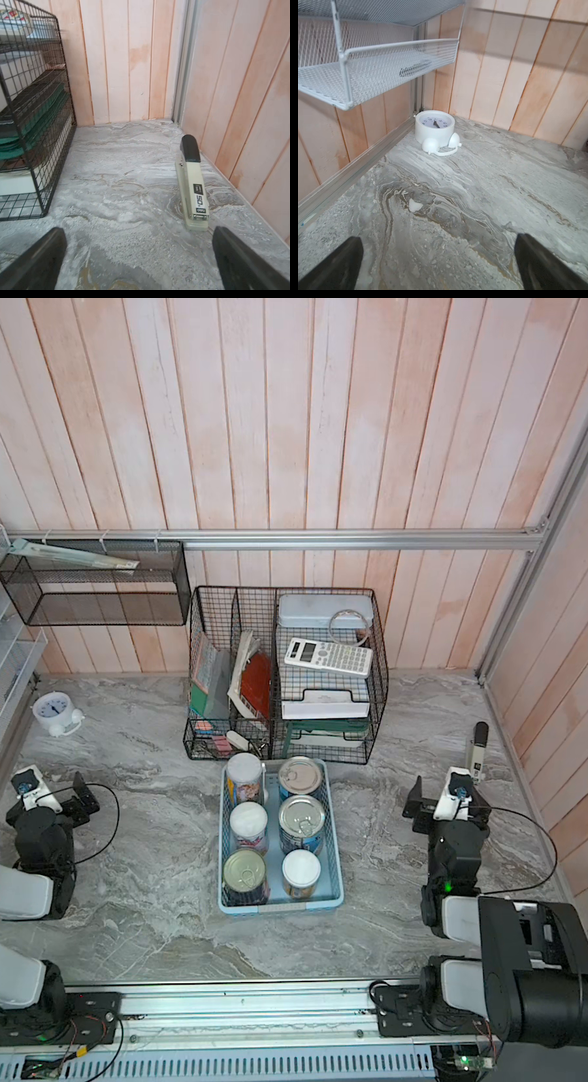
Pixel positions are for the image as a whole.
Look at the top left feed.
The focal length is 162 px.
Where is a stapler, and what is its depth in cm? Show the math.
Location: (193, 183)
Endpoints: (183, 135), (199, 230)
Apparent size = √((199 - 183)² + (230 - 135)²) = 96 px
True size ≈ 15.3 cm
Distance = focal length × true size / apparent size = 162 × 15.3 / 96 = 25.8 cm
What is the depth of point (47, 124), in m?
0.284
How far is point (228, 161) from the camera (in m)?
0.382
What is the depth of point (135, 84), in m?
0.504
